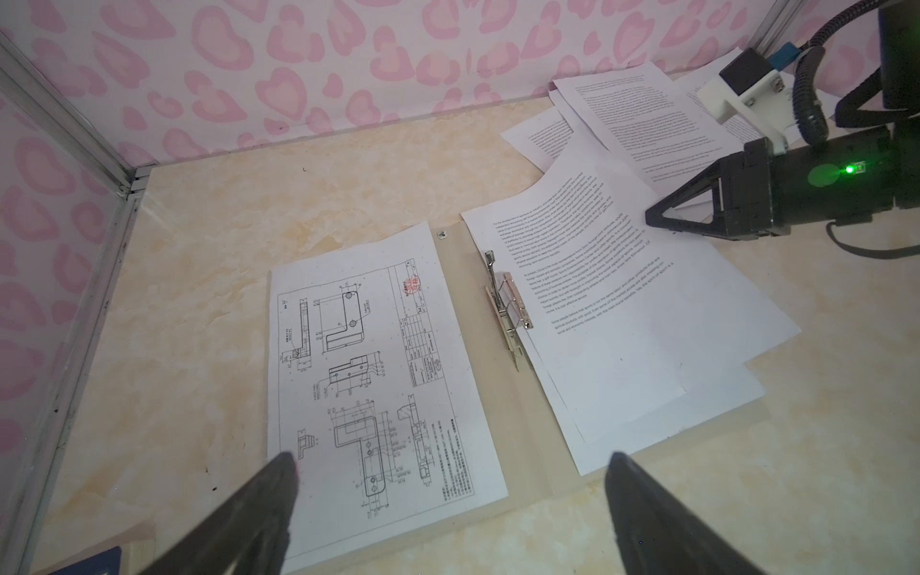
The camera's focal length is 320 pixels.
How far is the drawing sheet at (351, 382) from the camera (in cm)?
33.2
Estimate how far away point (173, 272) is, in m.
0.414
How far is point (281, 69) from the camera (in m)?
0.488
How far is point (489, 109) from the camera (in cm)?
57.2
